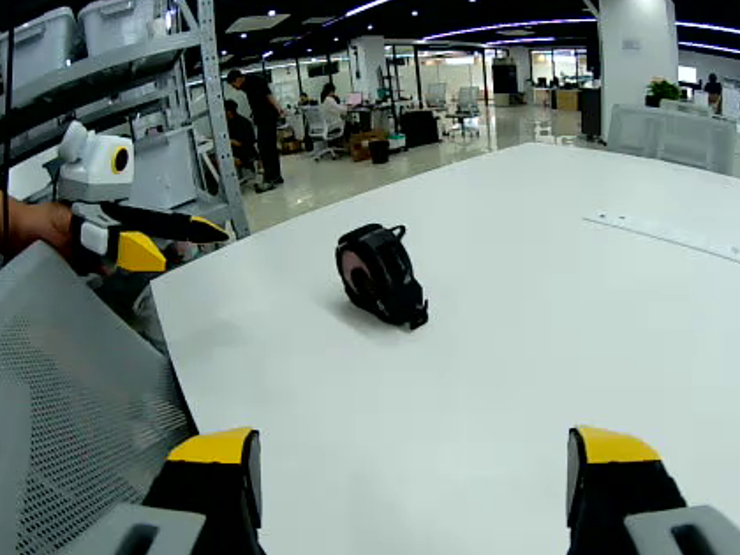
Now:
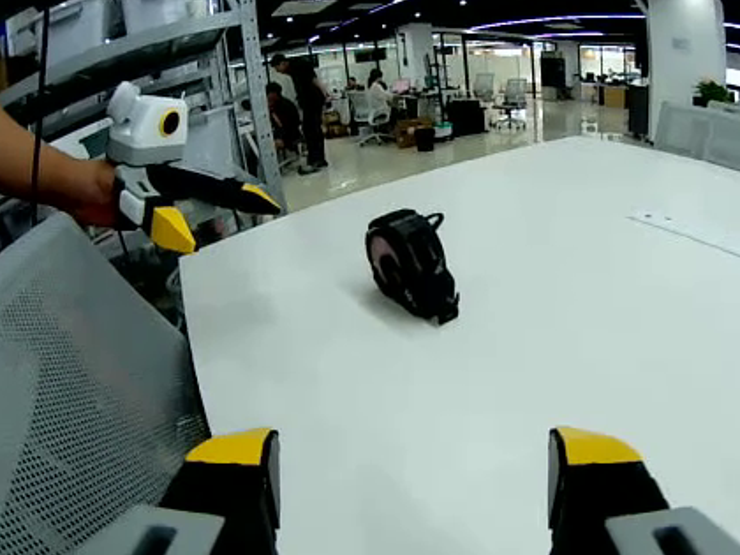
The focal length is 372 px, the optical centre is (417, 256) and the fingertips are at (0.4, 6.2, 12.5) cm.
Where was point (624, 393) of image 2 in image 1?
[594, 386]
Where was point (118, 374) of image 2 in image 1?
[108, 398]
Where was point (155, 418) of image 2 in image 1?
[148, 438]
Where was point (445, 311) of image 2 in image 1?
[416, 318]
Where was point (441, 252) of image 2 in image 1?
[408, 262]
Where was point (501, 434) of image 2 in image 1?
[481, 431]
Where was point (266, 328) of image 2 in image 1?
[245, 344]
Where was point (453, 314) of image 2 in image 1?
[423, 320]
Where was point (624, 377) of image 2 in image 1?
[593, 371]
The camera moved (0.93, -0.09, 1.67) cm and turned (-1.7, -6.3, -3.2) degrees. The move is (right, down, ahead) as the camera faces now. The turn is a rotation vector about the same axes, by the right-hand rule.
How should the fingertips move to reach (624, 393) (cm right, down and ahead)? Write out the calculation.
In image 1: (594, 386)
Lens distortion: too large to triangulate
Estimated depth ≈ 22.3 cm
Right of the camera ≈ 14.8 cm
Down from the camera ≈ 9.8 cm
From the fingertips = (right, down, depth) - fingertips = (14.8, 9.8, 22.3) - (0.4, 6.2, 12.5) = (14.4, 3.6, 9.8) cm
Between the fingers? no
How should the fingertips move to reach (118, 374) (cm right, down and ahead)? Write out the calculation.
In image 1: (108, 398)
Lens distortion: too large to triangulate
Estimated depth ≈ 19.5 cm
Right of the camera ≈ -21.6 cm
Down from the camera ≈ 8.5 cm
From the fingertips = (right, down, depth) - fingertips = (-21.6, 8.5, 19.5) - (0.4, 6.2, 12.5) = (-22.0, 2.3, 7.0) cm
Between the fingers? no
